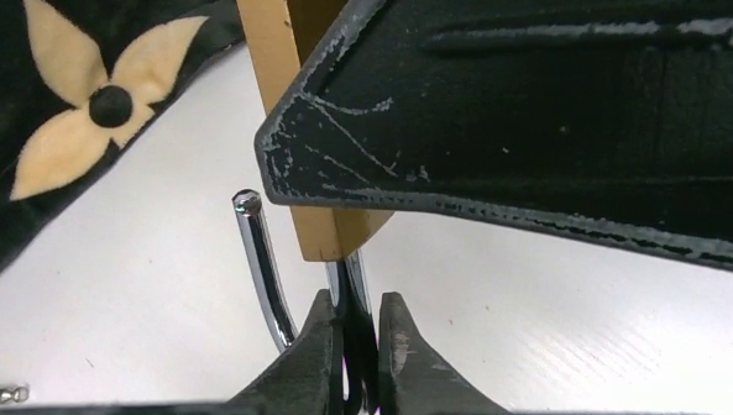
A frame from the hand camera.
Let me know the depth of pixel <226, 69>.

~36 cm

What's the camera's distance to pixel <171, 47>?

~34 cm

Camera distance of pixel <499, 127>?

~7 cm

I want the depth gap: how far behind pixel <597, 80> is pixel <542, 372>?

~21 cm

Any idea how far pixel <597, 80> is from pixel <677, 372>?

~26 cm

how far is pixel <542, 372> from pixel <171, 47> in real life

~29 cm

Check whether the distance from the camera to pixel <585, 342> is below 53 cm.

Yes

